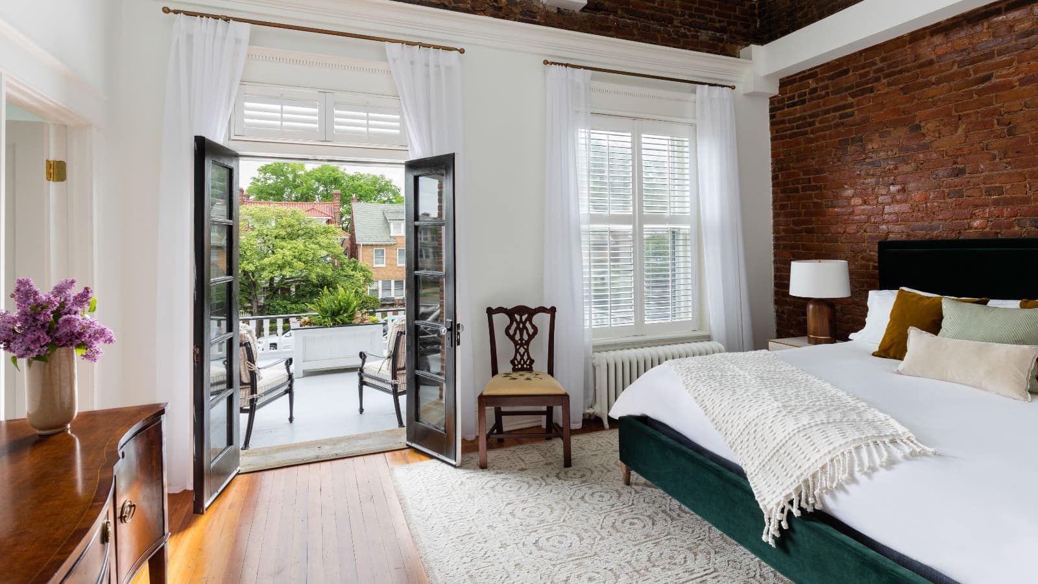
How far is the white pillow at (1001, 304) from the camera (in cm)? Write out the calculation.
Endpoints: (987, 302), (1019, 304)
True size ~ 17.8 cm
Size in the image = sqrt((1019 - 987)**2 + (304 - 302)**2) = 32 px
Focal length ~ 540 px
Distance = focal length * true size / size in the image = 540 * 17.8 / 32 = 300.4 cm
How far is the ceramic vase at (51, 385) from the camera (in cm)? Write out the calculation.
Endpoints: (57, 349), (58, 433)
True size ~ 24.4 cm
Size in the image = sqrt((58 - 57)**2 + (433 - 349)**2) = 84 px
Distance = focal length * true size / size in the image = 540 * 24.4 / 84 = 156.9 cm
